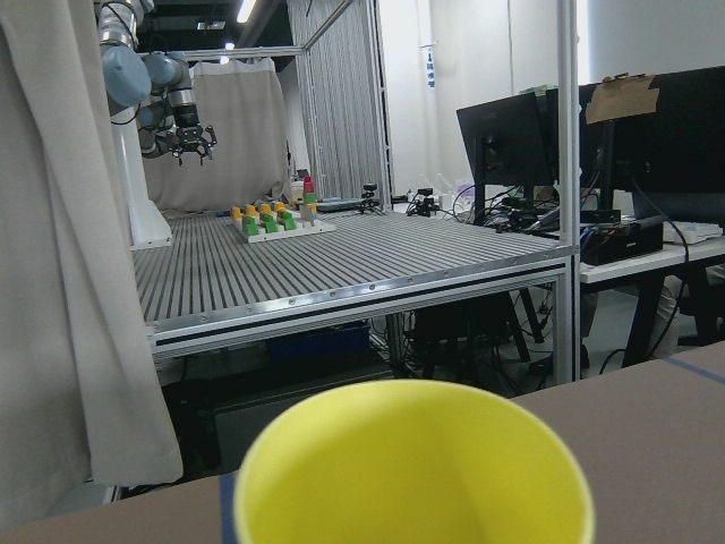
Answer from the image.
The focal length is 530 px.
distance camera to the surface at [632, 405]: 17.3 inches.
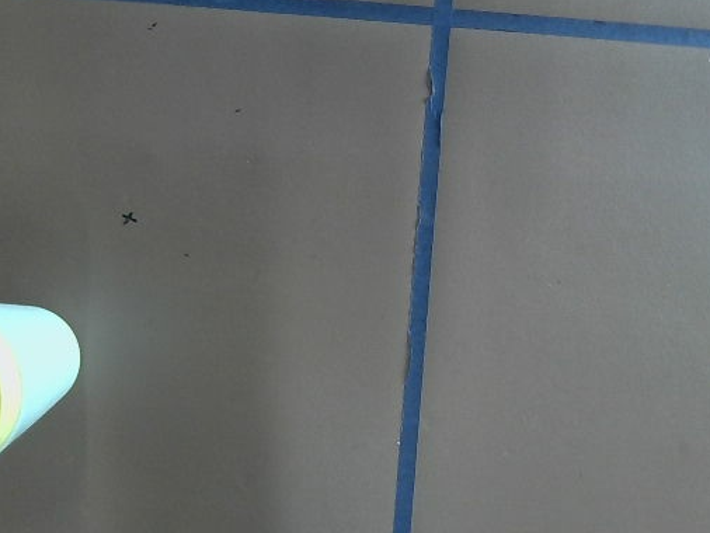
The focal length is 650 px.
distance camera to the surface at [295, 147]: 14.3 inches.
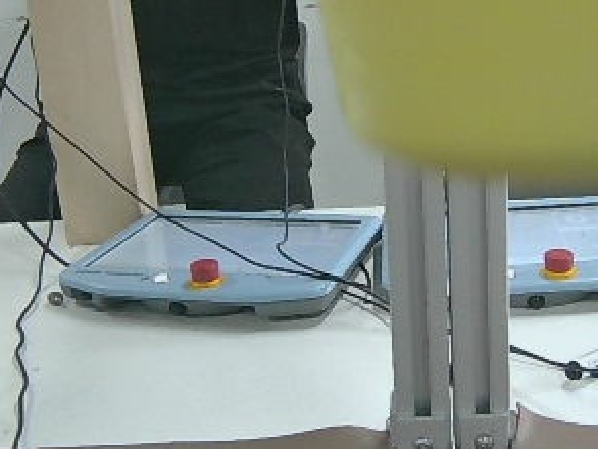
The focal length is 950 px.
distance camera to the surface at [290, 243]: 41.7 inches.
